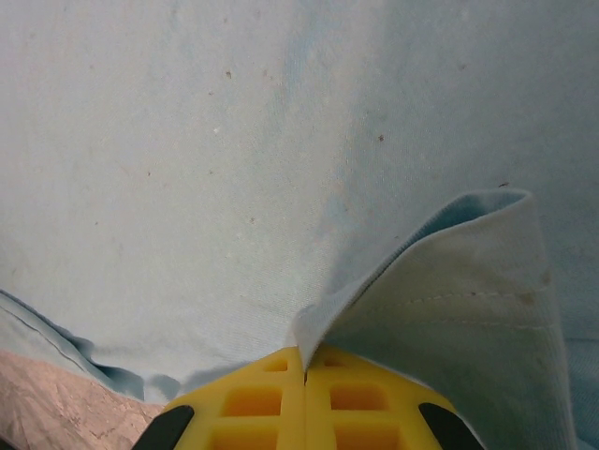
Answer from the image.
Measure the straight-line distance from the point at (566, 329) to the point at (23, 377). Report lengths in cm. 45.5 cm
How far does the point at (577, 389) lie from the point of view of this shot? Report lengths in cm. 10.1 cm
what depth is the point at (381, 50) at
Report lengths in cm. 11.4 cm
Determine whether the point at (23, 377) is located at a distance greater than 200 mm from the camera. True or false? true
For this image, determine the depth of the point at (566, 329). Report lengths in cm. 10.1 cm
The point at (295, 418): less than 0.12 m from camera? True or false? true
